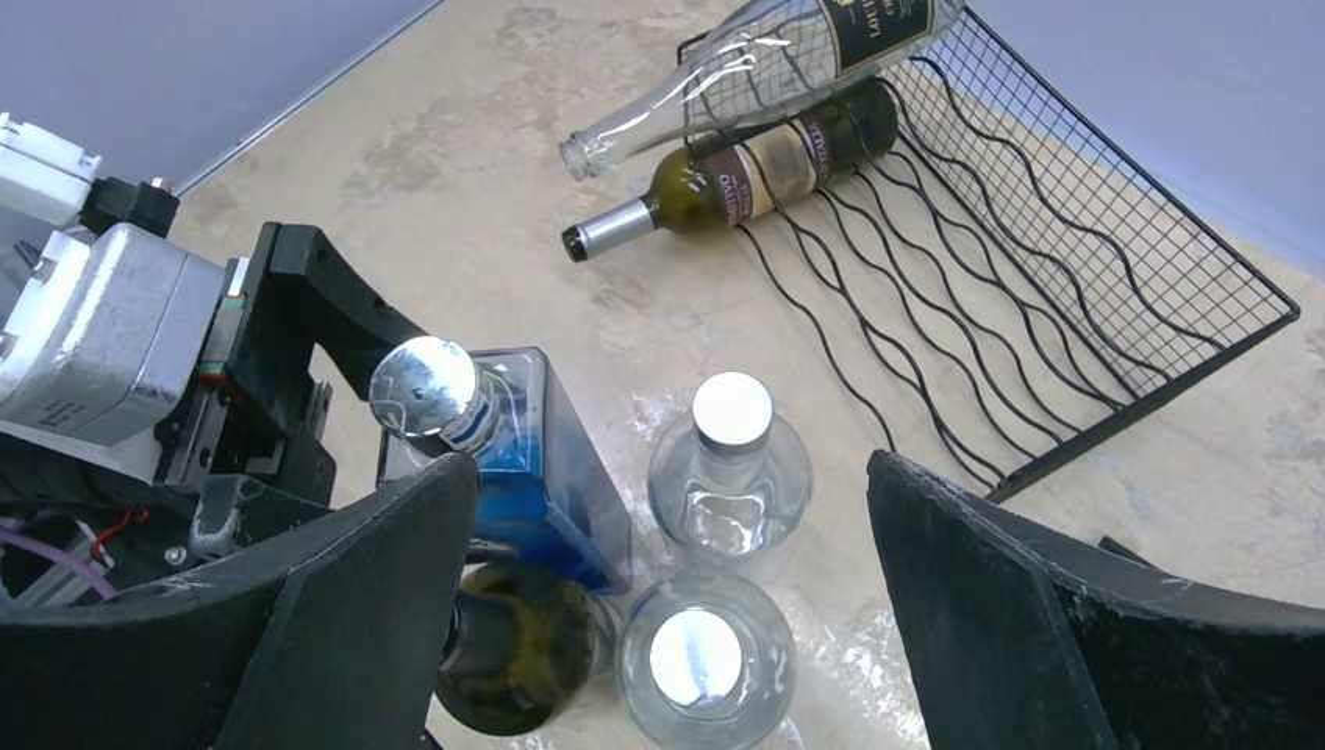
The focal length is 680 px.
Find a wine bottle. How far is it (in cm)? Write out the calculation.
Location: (714, 175)
Opposite edges: (563, 240), (896, 117)
Apparent size = √((896 - 563)² + (240 - 117)²) = 355 px
True size ≈ 29.3 cm
Depth = focal length · true size / apparent size = 680 · 29.3 / 355 = 56.1 cm
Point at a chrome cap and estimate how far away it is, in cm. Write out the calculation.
Location: (733, 402)
Opposite edges: (732, 372), (732, 453)
Apparent size = 453 - 372 = 81 px
True size ≈ 3.4 cm
Depth = focal length · true size / apparent size = 680 · 3.4 / 81 = 28.5 cm
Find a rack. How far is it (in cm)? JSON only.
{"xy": [1050, 300], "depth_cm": 54.8}
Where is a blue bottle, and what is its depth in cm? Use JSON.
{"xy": [480, 402], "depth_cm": 21.8}
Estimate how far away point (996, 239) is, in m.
0.572
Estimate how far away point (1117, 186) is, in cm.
59.0
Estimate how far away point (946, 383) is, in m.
0.527
